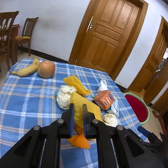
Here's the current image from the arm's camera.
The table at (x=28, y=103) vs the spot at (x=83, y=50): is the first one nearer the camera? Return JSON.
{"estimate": true}
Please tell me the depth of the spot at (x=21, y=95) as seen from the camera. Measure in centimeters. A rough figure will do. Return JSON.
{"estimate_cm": 19}
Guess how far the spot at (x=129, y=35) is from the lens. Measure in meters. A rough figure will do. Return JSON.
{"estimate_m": 1.14}
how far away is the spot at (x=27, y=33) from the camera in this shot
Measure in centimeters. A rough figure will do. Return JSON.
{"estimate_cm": 113}
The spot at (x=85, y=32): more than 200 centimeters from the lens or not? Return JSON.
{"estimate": false}
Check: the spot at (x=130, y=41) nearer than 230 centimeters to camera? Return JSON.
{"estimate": true}
